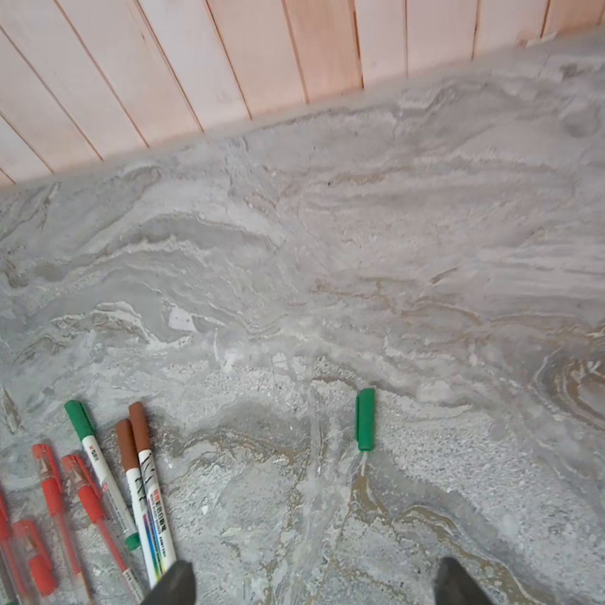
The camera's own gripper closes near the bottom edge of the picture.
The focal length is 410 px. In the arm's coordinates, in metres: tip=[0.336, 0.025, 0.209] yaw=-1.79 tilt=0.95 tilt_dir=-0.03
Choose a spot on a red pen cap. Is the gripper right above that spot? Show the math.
Red pen cap: at (26, 529)
Going straight down, the gripper lands at: (384, 568)
Offset right in the image ≈ -0.286 m
Offset up in the image ≈ 0.028 m
Image right, in the arm's axes = (cos(yaw), sin(yaw)) = (cos(-1.79), sin(-1.79)) = (-0.217, -0.976)
Image up, in the arm's axes = (-sin(yaw), cos(yaw)) = (0.976, -0.217)
Move = offset right × image right + offset up × image up = -0.286 × (-0.217, -0.976) + 0.028 × (0.976, -0.217) = (0.089, 0.273) m
Goal = tip + move = (0.336, 0.025) + (0.089, 0.273) = (0.425, 0.298) m
Distance to move = √(0.089² + 0.273²) = 0.287 m
Lined up (within 0.02 m)? 0.287 ≥ 0.02, so no
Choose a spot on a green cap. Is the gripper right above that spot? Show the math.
Green cap: at (75, 407)
Going straight down, the gripper lands at: (384, 568)
Offset right in the image ≈ -0.261 m
Offset up in the image ≈ 0.120 m
Image right, in the arm's axes = (cos(yaw), sin(yaw)) = (cos(-1.79), sin(-1.79)) = (-0.217, -0.976)
Image up, in the arm's axes = (-sin(yaw), cos(yaw)) = (0.976, -0.217)
Move = offset right × image right + offset up × image up = -0.261 × (-0.217, -0.976) + 0.120 × (0.976, -0.217) = (0.174, 0.229) m
Goal = tip + move = (0.336, 0.025) + (0.174, 0.229) = (0.510, 0.254) m
Distance to move = √(0.174² + 0.229²) = 0.288 m
Lined up (within 0.02 m)? 0.288 ≥ 0.02, so no
